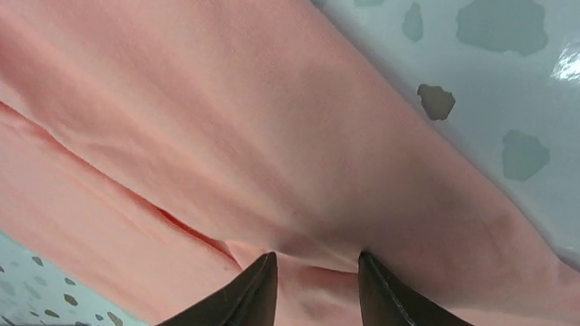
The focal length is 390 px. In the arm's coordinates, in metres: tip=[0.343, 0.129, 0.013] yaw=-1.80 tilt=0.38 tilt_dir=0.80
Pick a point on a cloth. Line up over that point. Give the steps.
Cloth: pixel (192, 127)
Going straight down, the gripper lands at: (318, 259)
Offset right in the picture: about -0.044 m
Offset up in the picture: about 0.048 m
Picture right, in the arm's axes = (cos(yaw), sin(yaw)) = (cos(-1.80), sin(-1.80)) = (-0.227, -0.974)
Picture up, in the arm's axes = (-sin(yaw), cos(yaw)) = (0.974, -0.227)
Move = offset right * picture right + offset up * picture up = -0.044 * (-0.227, -0.974) + 0.048 * (0.974, -0.227) = (0.057, 0.032) m
Target = tip + move = (0.343, 0.129) + (0.057, 0.032) = (0.400, 0.161) m
Length of the move = sqrt(0.057^2 + 0.032^2) = 0.065 m
Lined up before moving (within 0.02 m)? 0.065 >= 0.02, so no
